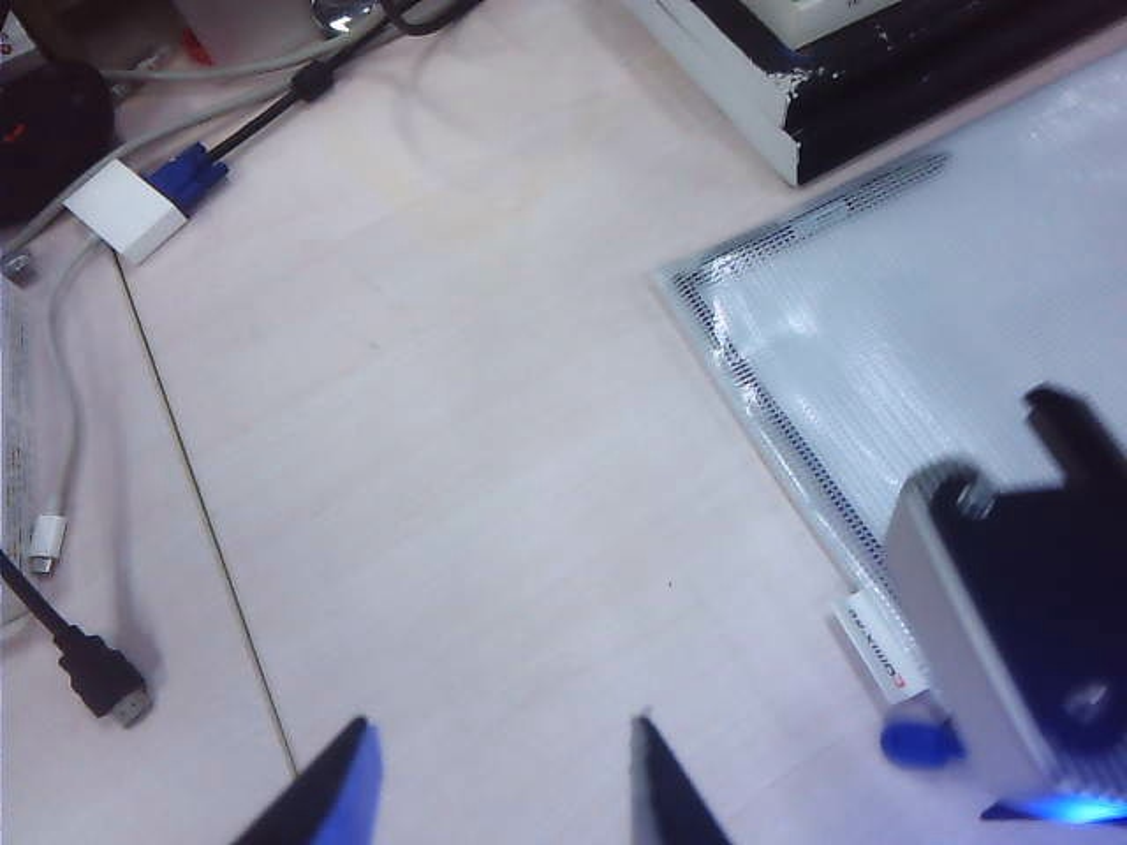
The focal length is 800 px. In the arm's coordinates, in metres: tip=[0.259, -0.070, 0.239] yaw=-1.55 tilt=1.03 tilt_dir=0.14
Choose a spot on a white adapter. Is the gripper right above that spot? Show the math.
White adapter: pixel (129, 210)
Spot straight below the gripper: (666, 837)
Offset right in the image ≈ -0.277 m
Offset up in the image ≈ 0.296 m
Image right, in the arm's axes = (cos(yaw), sin(yaw)) = (cos(-1.55), sin(-1.55)) = (0.021, -1.000)
Image up, in the arm's axes = (-sin(yaw), cos(yaw)) = (1.000, 0.021)
Move = offset right · image right + offset up · image up = -0.277 · (0.021, -1.000) + 0.296 · (1.000, 0.021) = (0.290, 0.283) m
Target = tip + move = (0.259, -0.070) + (0.290, 0.283) = (0.549, 0.213) m
Distance to move = √(0.290² + 0.283²) = 0.405 m
Lined up (within 0.02 m)? 0.405 ≥ 0.02, so no
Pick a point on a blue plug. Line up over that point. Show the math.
Blue plug: pixel (191, 176)
Spot straight below the gripper: (666, 837)
Offset right in the image ≈ -0.248 m
Offset up in the image ≈ 0.319 m
Image right, in the arm's axes = (cos(yaw), sin(yaw)) = (cos(-1.55), sin(-1.55)) = (0.021, -1.000)
Image up, in the arm's axes = (-sin(yaw), cos(yaw)) = (1.000, 0.021)
Move = offset right · image right + offset up · image up = -0.248 · (0.021, -1.000) + 0.319 · (1.000, 0.021) = (0.314, 0.255) m
Target = tip + move = (0.259, -0.070) + (0.314, 0.255) = (0.573, 0.185) m
Distance to move = √(0.314² + 0.255²) = 0.405 m
Lined up before the move (within 0.02 m)? 0.405 ≥ 0.02, so no
